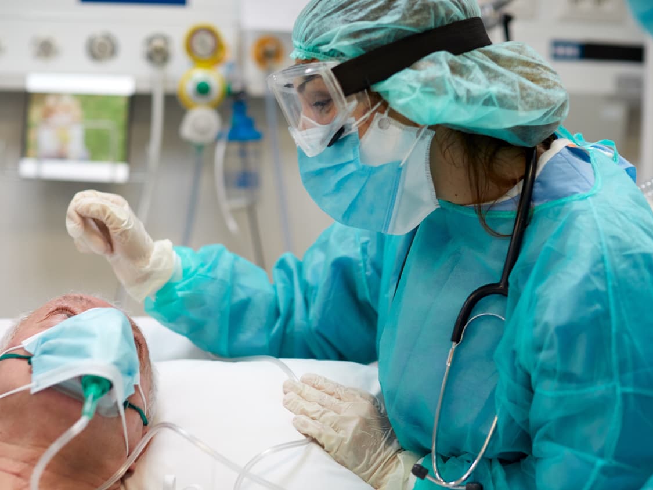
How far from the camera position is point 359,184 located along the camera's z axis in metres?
1.13

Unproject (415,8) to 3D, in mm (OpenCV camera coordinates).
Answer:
(133, -352, 994)

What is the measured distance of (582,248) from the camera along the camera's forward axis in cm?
96

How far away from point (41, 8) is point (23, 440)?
1.76 metres

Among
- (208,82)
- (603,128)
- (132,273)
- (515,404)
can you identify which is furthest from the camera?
(603,128)

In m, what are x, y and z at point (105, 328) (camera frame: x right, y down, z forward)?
(-0.36, 0.13, 1.08)

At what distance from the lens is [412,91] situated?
0.97 m

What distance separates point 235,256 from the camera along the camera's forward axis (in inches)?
63.0

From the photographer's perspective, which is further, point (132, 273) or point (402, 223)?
point (132, 273)

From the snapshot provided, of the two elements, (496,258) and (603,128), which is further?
(603,128)

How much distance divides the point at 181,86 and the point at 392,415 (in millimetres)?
1495

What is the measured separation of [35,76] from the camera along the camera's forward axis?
7.58 ft

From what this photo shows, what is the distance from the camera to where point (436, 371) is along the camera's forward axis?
1.12 m

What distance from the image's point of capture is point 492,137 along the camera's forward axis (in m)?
1.10

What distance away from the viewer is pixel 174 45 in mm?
2383

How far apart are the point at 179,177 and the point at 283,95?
1.48 m

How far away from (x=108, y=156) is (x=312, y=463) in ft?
5.11

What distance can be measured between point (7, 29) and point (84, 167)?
548 mm

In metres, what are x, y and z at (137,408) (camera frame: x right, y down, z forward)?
(-0.33, 0.29, 1.18)

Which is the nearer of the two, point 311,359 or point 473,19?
point 473,19

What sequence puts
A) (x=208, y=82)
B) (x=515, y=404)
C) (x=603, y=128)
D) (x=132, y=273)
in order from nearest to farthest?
(x=515, y=404)
(x=132, y=273)
(x=208, y=82)
(x=603, y=128)

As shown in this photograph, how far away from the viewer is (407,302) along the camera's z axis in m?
1.18

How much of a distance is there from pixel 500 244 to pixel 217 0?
5.68 ft
